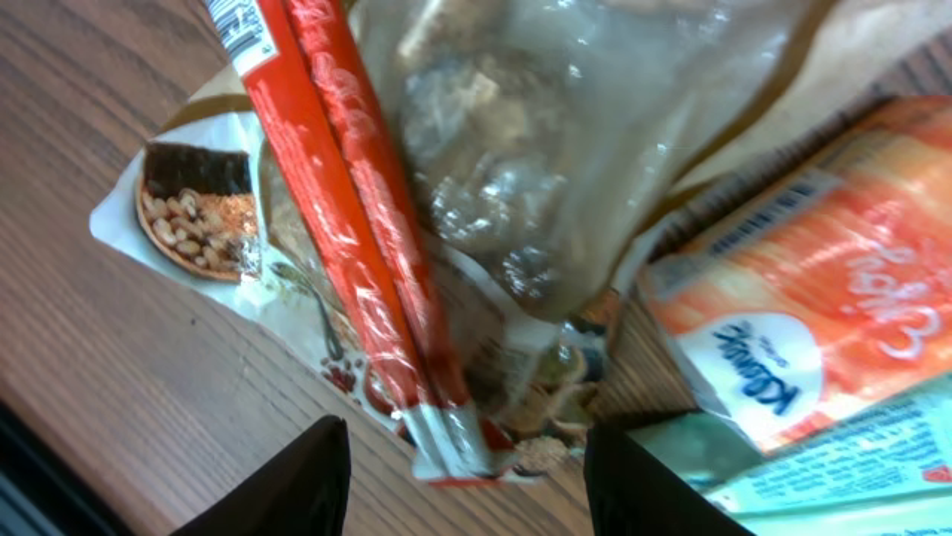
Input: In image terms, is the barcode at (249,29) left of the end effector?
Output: Yep.
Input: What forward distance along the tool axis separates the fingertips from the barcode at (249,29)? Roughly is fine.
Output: 3 cm.
